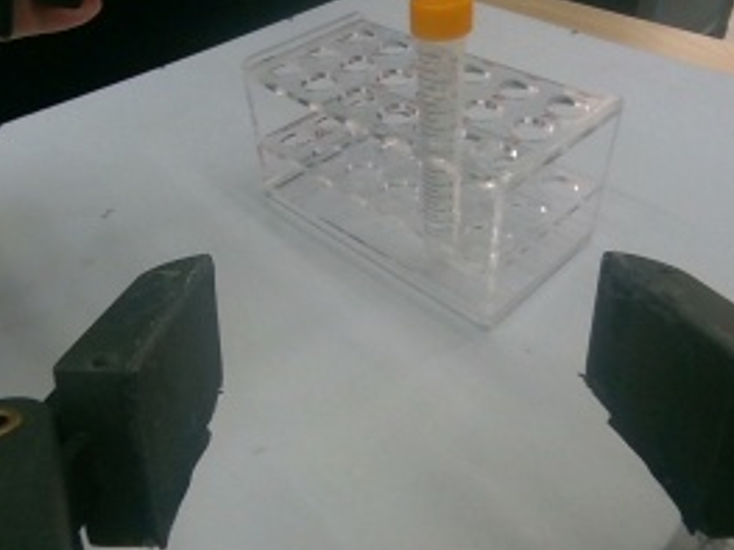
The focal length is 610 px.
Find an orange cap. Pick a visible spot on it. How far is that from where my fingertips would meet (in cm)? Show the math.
Where the fingertips would meet: at (410, 336), depth: about 11.2 cm
Orange cap: at (442, 1), depth: about 19.5 cm
Forward = object depth - fingertip depth = 19.5 - 11.2 = 8.3 cm
Right of the fingertips: about 1.7 cm
Down from the fingertips: about -10.3 cm
Distance = sqrt(forward^2 + right^2 + down^2) = sqrt(8.3^2 + 1.7^2 + (-10.3)^2) = 13.3 cm
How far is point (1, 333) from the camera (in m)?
0.273
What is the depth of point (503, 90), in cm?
26.3
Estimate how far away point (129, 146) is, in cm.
38.4
